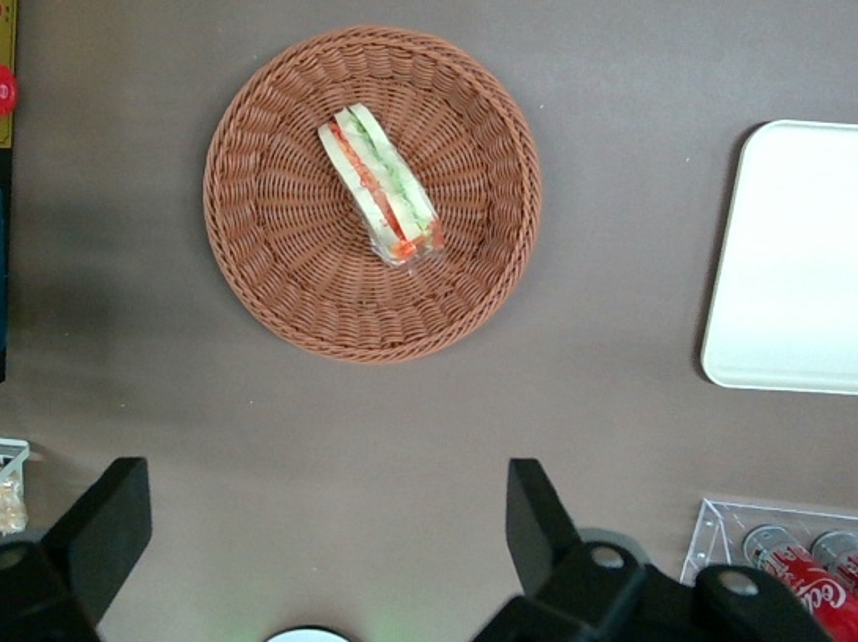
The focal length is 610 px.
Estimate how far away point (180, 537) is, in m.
0.667
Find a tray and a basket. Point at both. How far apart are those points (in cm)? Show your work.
Tray: pixel (798, 258), depth: about 59.3 cm
Basket: pixel (281, 235), depth: about 58.0 cm
Gap across the image: about 50.4 cm
Depth gap = 59.3 - 58.0 = 1.3 cm
Total distance = sqrt(gap across the image^2 + depth gap^2) = sqrt(50.4^2 + 1.3^2) = 50.4 cm
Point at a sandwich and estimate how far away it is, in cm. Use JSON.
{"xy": [378, 183], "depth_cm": 49.1}
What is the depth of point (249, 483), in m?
0.652
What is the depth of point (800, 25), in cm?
54.7
